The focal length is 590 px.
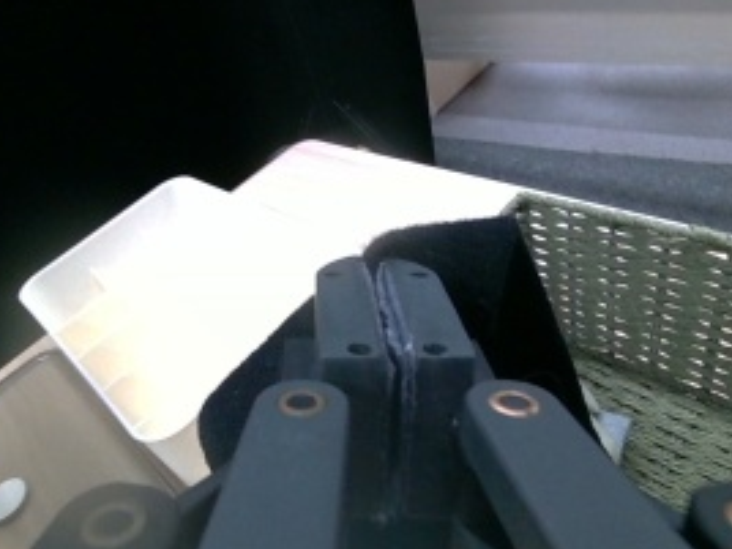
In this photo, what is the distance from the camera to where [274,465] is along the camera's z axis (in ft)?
0.196

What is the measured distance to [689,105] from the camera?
64.87 inches

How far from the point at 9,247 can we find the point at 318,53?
0.882 m

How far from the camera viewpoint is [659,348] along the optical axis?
1.171 feet

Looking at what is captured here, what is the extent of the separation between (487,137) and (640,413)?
1572 mm

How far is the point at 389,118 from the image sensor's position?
1.567 m

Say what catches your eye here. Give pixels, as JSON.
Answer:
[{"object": "fabric", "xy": [484, 271]}]

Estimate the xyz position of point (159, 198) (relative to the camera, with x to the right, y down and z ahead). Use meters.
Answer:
(-0.213, -0.079, 0.593)

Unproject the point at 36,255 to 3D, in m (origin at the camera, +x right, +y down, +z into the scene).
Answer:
(-0.724, -0.042, 1.242)

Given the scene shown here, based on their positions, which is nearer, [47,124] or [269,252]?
[269,252]

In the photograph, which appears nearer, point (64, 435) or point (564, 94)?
point (64, 435)

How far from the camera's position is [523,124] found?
1833 millimetres

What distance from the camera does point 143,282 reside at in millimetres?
547

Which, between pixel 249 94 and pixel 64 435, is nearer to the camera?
pixel 64 435

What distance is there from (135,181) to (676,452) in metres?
1.283

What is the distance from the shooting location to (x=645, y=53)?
1.440m

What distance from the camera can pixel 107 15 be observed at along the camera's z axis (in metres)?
1.196

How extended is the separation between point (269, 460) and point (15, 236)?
135.6cm
